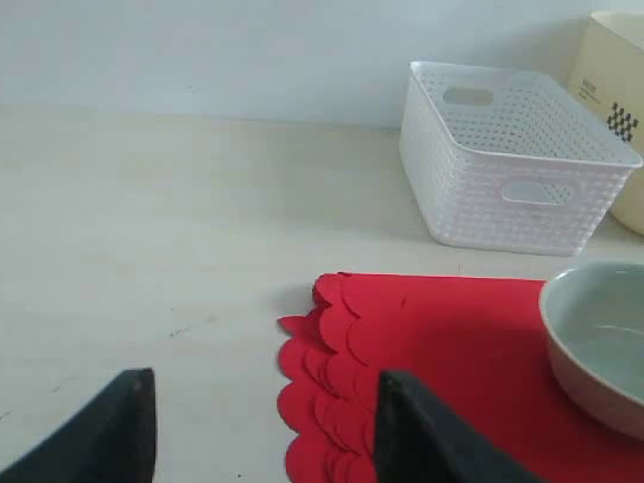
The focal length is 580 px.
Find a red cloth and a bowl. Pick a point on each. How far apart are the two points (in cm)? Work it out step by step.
Red cloth: pixel (467, 335), depth ≈ 38.8 cm
Bowl: pixel (592, 303), depth ≈ 38.2 cm
Offset in the image plane ≈ 8.2 cm
Depth offset = 38.8 − 38.2 = 0.6 cm
Distance = √(offset in the image plane² + depth offset²) = √(8.2² + 0.6²) = 8.2 cm
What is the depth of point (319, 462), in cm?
30.7
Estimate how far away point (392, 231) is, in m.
0.499
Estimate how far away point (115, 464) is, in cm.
9.2
